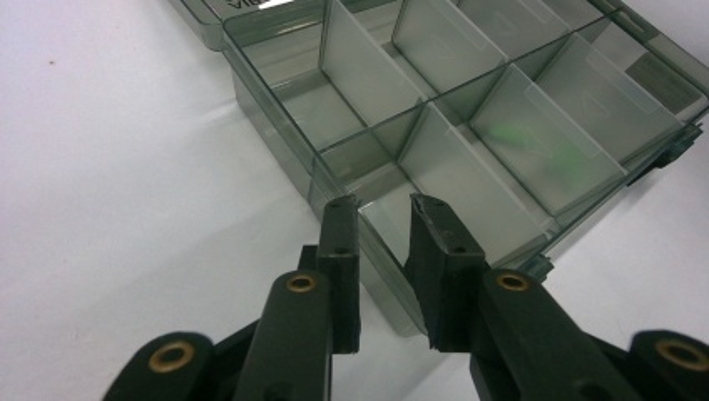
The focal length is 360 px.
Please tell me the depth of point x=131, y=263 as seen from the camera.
12.7 centimetres
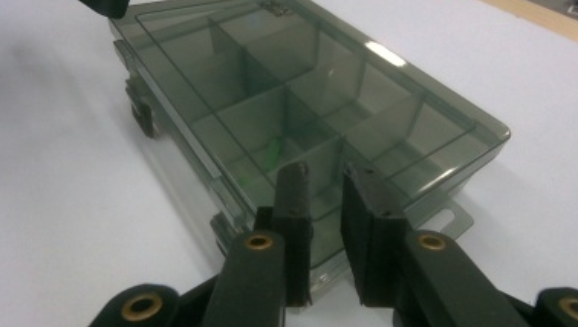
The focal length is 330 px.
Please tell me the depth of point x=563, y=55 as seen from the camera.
28.3 centimetres
